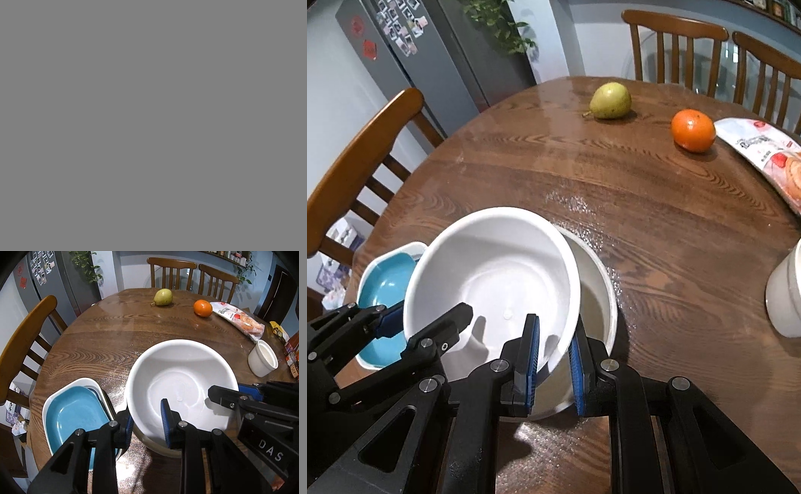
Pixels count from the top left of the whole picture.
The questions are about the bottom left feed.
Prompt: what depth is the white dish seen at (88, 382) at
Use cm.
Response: 17.1 cm.

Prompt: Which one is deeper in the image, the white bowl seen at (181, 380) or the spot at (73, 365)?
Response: The spot at (73, 365).

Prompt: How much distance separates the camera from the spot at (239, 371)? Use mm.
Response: 207 mm.

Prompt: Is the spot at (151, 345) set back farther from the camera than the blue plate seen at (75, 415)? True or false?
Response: True.

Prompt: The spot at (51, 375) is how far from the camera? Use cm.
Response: 20.7 cm.

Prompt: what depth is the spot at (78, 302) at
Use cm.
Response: 76.1 cm.

